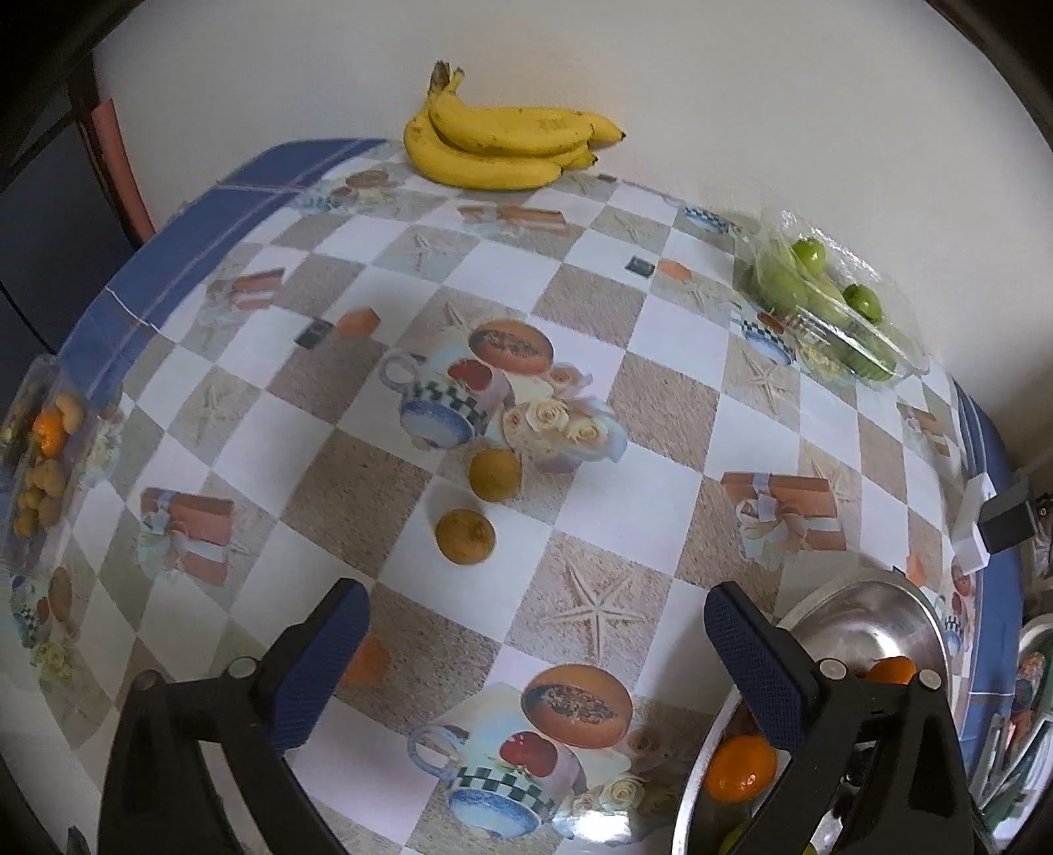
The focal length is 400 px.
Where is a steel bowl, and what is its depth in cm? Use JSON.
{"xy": [849, 631], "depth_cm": 17.6}
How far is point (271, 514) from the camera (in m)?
0.184
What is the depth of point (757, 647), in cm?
7.7
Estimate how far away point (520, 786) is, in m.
0.141
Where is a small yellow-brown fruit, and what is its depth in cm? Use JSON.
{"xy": [466, 535], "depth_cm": 16.8}
